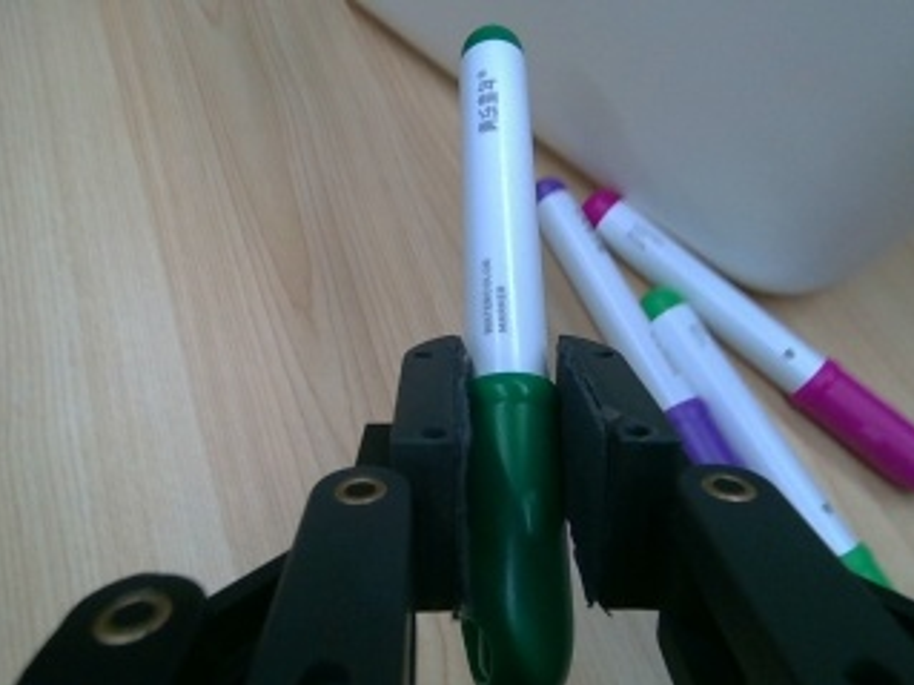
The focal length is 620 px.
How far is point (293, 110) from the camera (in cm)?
23.4
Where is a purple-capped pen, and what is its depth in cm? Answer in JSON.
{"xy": [577, 250], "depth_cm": 19.7}
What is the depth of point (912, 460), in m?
0.176
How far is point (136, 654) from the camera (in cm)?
5.2
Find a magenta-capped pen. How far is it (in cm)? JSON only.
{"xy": [895, 448], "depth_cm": 17.8}
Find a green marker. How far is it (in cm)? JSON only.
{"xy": [520, 600], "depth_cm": 8.5}
